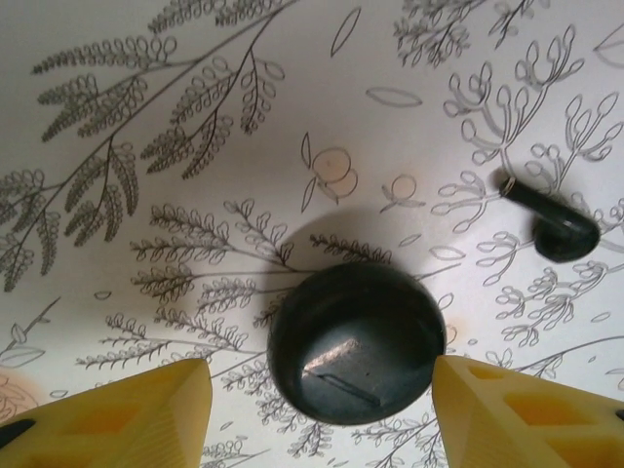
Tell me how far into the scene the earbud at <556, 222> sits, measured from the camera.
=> 10.0 cm
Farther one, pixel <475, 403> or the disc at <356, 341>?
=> The disc at <356, 341>
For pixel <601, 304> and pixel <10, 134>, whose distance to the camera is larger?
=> Pixel <601, 304>
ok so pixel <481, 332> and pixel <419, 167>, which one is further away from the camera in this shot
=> Pixel <481, 332>
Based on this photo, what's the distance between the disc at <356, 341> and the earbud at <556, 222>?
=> 6.2 cm
